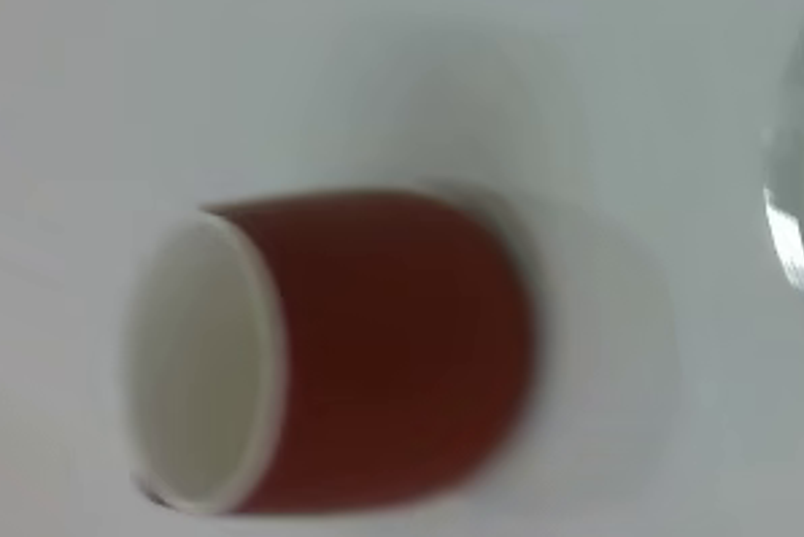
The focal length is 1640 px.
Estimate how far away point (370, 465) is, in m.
0.43
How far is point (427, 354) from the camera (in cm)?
43.0
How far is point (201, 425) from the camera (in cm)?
45.0
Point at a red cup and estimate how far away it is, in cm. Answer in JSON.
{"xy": [327, 344], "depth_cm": 40.7}
